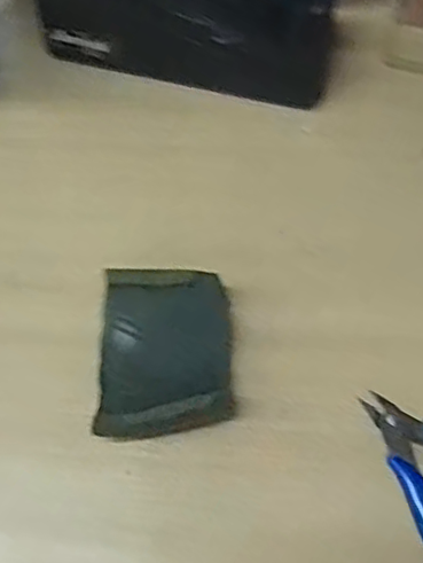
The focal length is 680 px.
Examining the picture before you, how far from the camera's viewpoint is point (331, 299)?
1.403 feet

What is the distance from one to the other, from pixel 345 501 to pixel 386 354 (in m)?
0.087

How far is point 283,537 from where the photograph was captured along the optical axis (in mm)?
369

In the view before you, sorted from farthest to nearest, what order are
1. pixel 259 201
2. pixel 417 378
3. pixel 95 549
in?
1. pixel 259 201
2. pixel 417 378
3. pixel 95 549

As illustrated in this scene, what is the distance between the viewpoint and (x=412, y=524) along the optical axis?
36.8 cm

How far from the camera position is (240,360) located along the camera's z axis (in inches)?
15.90

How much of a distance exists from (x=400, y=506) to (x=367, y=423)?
0.043 m

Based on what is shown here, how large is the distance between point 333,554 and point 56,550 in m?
0.142

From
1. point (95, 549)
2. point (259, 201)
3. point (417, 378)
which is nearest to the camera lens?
point (95, 549)

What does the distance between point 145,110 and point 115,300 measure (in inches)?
5.85

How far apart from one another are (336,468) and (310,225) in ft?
0.494

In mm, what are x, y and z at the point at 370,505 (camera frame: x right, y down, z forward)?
(81, 114, 374)

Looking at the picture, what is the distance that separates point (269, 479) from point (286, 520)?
2.1 cm

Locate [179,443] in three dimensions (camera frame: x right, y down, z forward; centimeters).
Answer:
(-1.9, 8.9, 38.8)

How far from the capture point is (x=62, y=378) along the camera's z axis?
399mm

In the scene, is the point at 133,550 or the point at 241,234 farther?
the point at 241,234

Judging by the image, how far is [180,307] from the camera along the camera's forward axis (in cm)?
38.0

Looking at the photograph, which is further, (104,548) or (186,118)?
(186,118)

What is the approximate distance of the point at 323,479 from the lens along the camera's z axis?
14.99 inches

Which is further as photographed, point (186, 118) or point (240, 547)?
point (186, 118)

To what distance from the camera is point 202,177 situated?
44.7 cm

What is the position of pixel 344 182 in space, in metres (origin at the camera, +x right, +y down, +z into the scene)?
(0.087, -0.066, 0.457)

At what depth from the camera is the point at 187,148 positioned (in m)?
0.452
